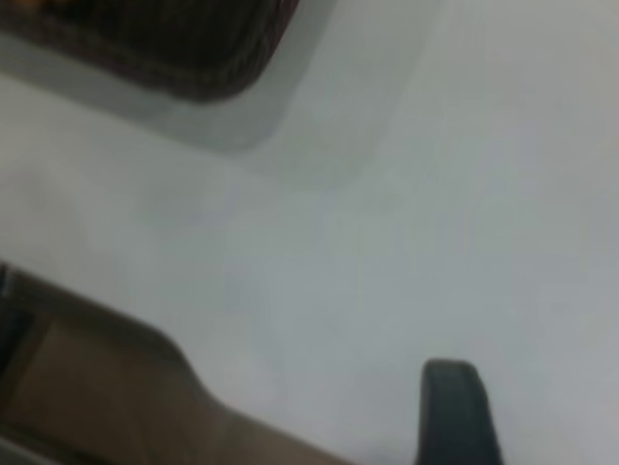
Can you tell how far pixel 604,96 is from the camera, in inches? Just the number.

20.9

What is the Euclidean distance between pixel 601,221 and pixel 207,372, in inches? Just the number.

9.9

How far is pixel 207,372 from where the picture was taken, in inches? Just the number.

19.5

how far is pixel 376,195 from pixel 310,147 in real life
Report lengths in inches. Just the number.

2.0

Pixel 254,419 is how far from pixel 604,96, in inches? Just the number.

11.5

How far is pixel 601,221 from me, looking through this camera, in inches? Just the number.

20.2

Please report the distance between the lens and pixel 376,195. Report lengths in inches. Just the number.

20.4

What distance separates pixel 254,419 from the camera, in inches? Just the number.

19.3

